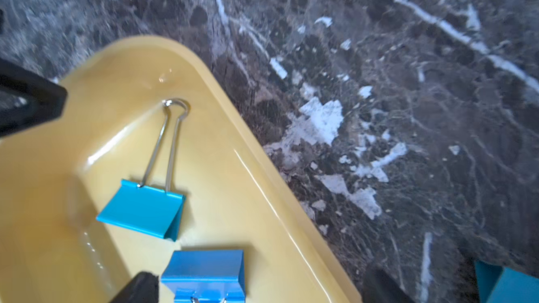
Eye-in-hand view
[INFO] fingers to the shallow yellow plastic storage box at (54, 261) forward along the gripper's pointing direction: 63 mm
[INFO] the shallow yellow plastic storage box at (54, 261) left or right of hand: left
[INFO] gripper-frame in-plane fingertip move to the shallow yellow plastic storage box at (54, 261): 135 mm to the left and 65 mm down
